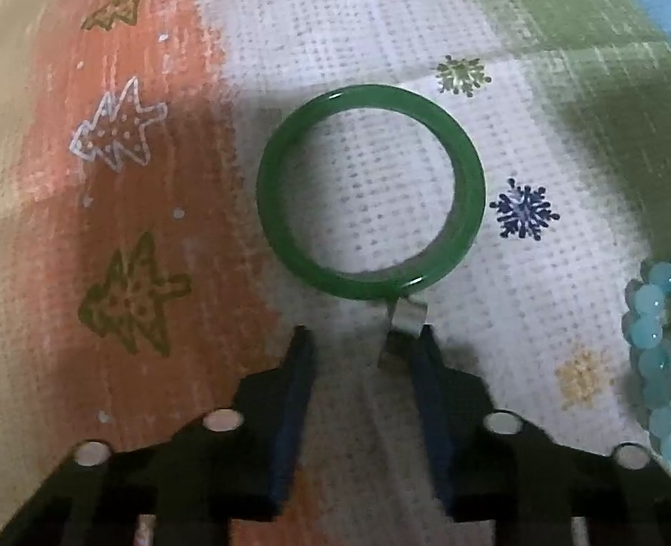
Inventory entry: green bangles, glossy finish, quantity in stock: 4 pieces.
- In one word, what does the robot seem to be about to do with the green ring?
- Grasping
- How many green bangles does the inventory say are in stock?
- The inventory lists 4 pieces in stock.
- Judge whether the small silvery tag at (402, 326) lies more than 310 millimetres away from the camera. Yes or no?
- no
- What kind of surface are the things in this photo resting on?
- They are resting on a woven cloth with orange, white and green areas, printed with trees and snowflakes.
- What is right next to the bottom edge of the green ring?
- A small silvery tag
